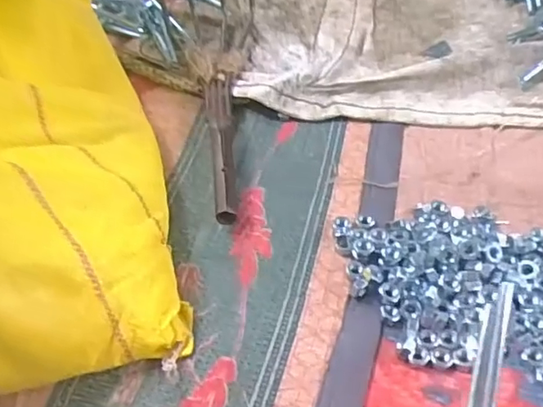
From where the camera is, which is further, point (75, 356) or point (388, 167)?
point (388, 167)

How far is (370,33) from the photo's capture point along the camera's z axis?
0.571 metres

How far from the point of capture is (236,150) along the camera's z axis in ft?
1.624

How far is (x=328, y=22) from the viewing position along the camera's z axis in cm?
58.9

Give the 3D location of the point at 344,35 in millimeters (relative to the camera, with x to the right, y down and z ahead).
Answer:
(74, -170, 571)

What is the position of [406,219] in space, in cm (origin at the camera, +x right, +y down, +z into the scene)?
(10.2, 1.2, 42.8)

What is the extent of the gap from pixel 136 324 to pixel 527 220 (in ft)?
0.953

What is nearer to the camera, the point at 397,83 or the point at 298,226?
the point at 298,226

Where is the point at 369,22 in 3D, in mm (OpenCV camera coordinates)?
(100, -186, 580)

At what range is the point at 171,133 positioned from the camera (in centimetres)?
51.9

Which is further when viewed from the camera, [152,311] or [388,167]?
[388,167]

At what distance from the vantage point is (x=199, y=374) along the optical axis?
1.177ft

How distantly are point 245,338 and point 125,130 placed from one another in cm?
21.1

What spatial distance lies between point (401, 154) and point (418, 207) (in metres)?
0.063

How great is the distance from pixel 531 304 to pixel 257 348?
182mm

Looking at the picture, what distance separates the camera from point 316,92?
52.5 centimetres

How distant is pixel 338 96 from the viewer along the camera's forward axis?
52.3 cm

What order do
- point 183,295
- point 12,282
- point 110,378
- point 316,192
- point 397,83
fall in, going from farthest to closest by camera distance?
point 397,83 → point 316,192 → point 183,295 → point 110,378 → point 12,282

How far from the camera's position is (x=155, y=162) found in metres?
0.469

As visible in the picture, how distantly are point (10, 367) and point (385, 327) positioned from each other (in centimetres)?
23.5

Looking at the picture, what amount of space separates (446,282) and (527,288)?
2.08 inches

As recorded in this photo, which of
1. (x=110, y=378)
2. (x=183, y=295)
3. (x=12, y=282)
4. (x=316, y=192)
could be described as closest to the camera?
(x=12, y=282)

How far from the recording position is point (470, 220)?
1.393 feet
